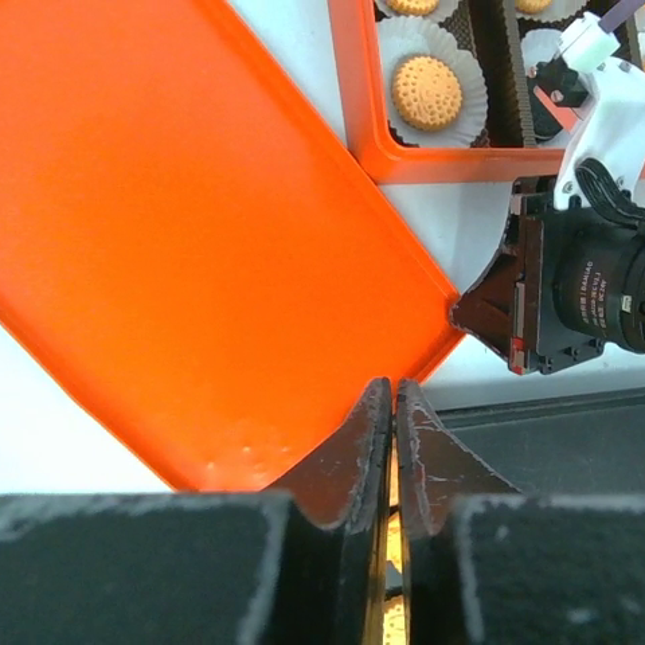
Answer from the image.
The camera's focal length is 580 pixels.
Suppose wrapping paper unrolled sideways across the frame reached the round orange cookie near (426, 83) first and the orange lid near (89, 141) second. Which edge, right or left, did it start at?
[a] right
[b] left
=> a
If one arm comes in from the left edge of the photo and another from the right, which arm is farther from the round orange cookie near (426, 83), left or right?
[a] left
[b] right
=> a
